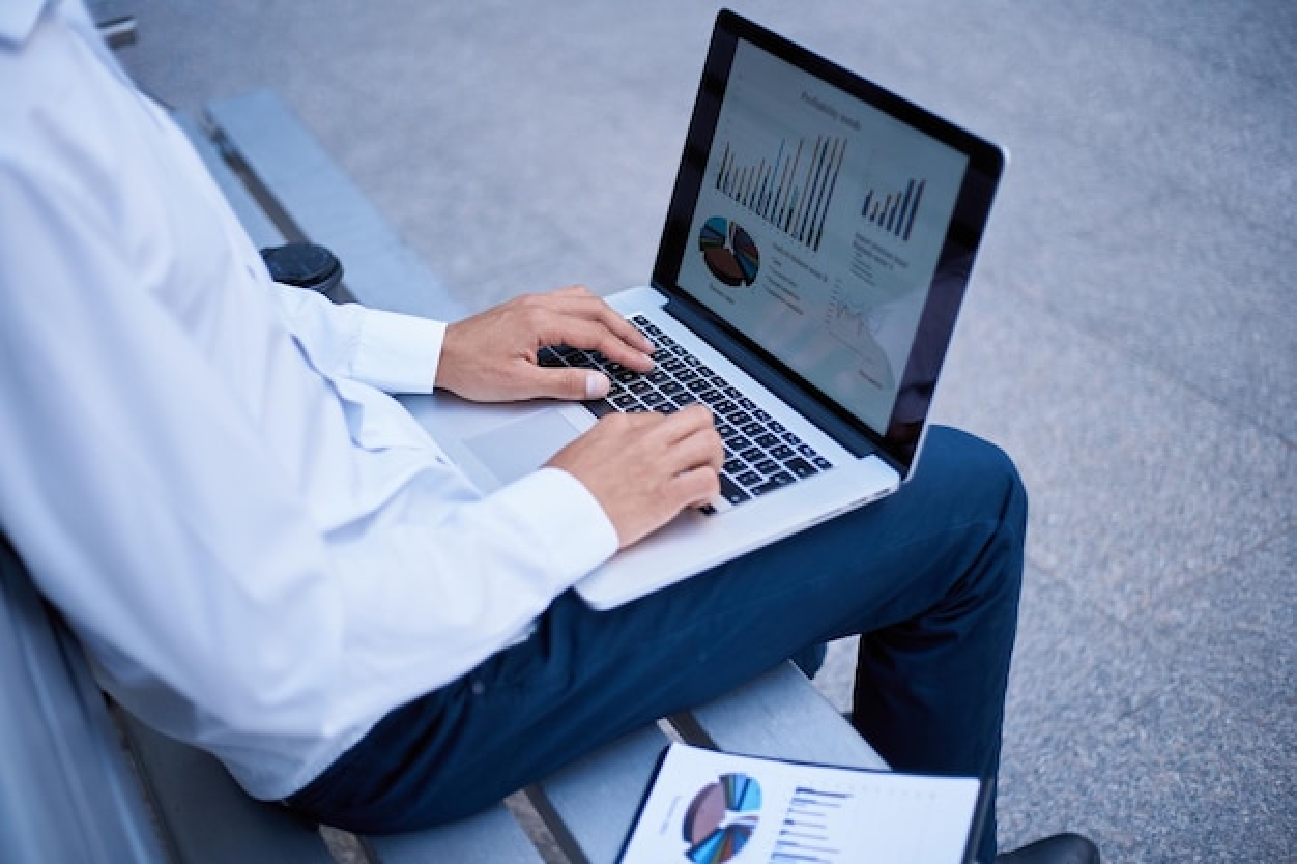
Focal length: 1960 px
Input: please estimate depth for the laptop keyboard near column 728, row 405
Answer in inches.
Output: 51.5 in
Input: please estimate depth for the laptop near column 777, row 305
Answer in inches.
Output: 51.4 in
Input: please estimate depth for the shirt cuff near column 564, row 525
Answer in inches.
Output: 44.7 in
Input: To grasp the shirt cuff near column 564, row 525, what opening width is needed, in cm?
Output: 6.6 cm
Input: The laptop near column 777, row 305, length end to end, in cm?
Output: 38.0 cm
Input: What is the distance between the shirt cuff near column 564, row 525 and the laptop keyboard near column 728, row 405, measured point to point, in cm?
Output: 21.3 cm
